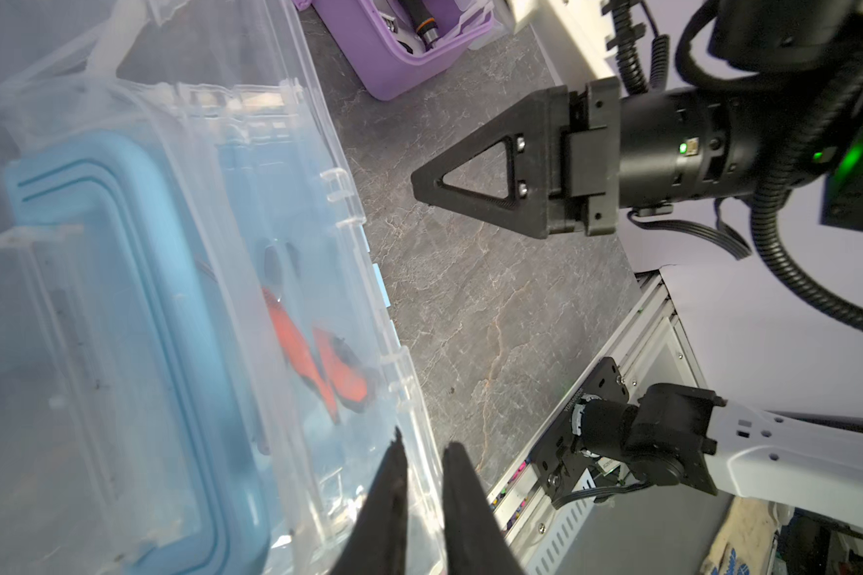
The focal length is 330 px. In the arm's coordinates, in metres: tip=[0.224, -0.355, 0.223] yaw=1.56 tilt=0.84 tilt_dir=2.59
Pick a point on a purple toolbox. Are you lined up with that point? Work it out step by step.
Purple toolbox: pixel (366, 19)
Where the gripper would land if lowered straight down: (289, 395)
Error right in the image ≈ 0.027 m
Error up in the image ≈ 0.295 m
Image right, in the arm's axes = (cos(yaw), sin(yaw)) = (cos(1.56), sin(1.56)) = (0.011, 1.000)
Image up, in the arm's axes = (-sin(yaw), cos(yaw)) = (-1.000, 0.011)
Move = error right × image right + error up × image up = 0.027 × (0.011, 1.000) + 0.295 × (-1.000, 0.011) = (-0.295, 0.030) m
Goal = tip + move = (0.224, -0.355) + (-0.295, 0.030) = (-0.071, -0.325) m
Length of the move = √((-0.295)² + 0.030²) = 0.297 m
Lined up (within 0.02 m)? 0.297 ≥ 0.02, so no
